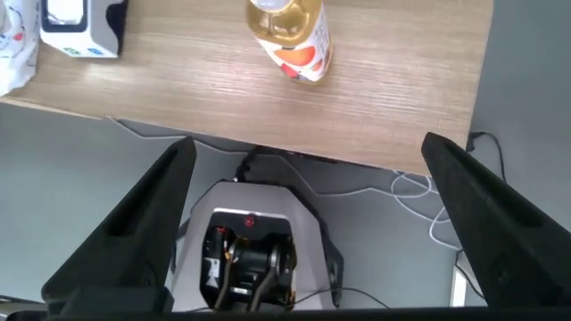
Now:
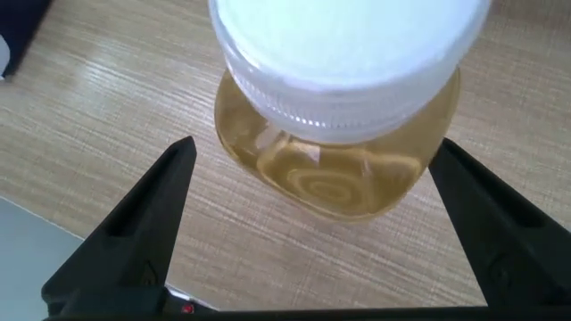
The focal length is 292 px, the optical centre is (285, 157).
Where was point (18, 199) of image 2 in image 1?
[148, 118]
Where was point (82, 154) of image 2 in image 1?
[174, 86]
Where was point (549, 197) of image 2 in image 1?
[426, 42]
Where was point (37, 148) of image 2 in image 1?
[148, 89]
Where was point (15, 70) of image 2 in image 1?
[122, 51]
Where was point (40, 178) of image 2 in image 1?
[156, 104]
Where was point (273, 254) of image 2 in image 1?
[286, 108]
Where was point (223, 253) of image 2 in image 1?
[261, 115]
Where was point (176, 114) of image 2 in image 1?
[218, 51]
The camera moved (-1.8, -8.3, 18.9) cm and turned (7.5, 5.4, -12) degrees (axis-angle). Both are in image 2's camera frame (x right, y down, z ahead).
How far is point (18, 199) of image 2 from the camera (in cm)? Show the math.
In image 1: (148, 118)
Lens distortion: small
With the camera's turn undone = (148, 118) rotated by (-7.5, -5.4, 12) degrees = (123, 124)
Parallax in x = 123 - 18 = 105 px
Pixels from centre = 123 - 285 = -162 px
Depth = (focal length * move right - pixels from centre * move ahead) / parallax = (292 * (-1.8) - (-162) * 18.9) / 105 = (-525.6 - (-3061.8)) / 105 = 2536.2 / 105 = 24.2 cm
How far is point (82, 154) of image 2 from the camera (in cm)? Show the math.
In image 1: (174, 86)
Lens distortion: small
With the camera's turn undone = (174, 86) rotated by (-7.5, -5.4, 12) degrees = (159, 99)
Parallax in x = 159 - 82 = 77 px
Pixels from centre = 159 - 285 = -126 px
Depth = (focal length * move right - pixels from centre * move ahead) / parallax = (292 * (-1.8) - (-126) * 18.9) / 77 = (-525.6 - (-2381.4)) / 77 = 1855.8 / 77 = 24.1 cm
